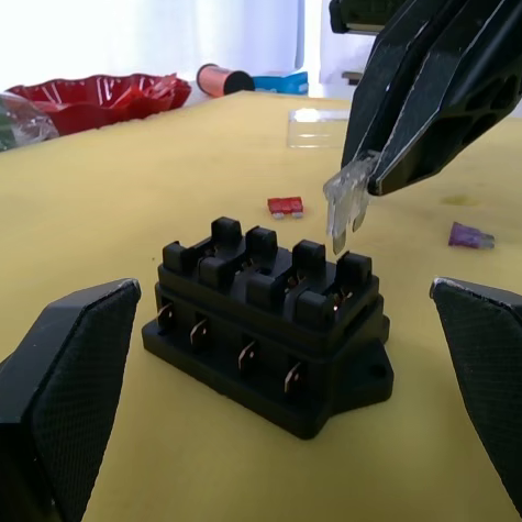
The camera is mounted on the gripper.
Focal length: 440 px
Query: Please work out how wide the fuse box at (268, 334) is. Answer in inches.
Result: 2.0 inches
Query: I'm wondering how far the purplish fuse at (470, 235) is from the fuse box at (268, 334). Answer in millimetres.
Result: 136 millimetres
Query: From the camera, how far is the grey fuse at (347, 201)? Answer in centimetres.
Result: 9.9 centimetres
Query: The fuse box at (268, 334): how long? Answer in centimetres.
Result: 7.5 centimetres
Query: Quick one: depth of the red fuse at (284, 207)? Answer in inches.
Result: 9.3 inches
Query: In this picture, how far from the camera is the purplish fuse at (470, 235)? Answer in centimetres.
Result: 20.4 centimetres
